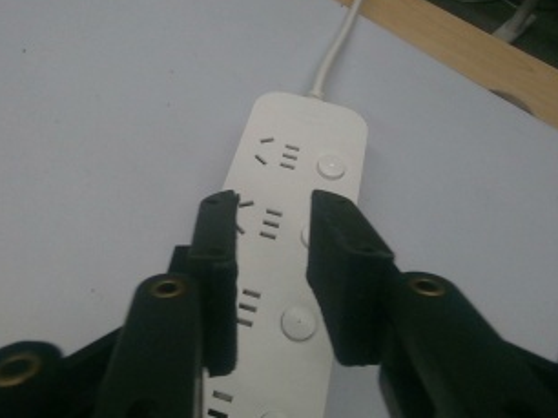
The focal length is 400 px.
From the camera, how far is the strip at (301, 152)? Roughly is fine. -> 21 cm
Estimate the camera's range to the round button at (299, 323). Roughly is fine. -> 16 cm
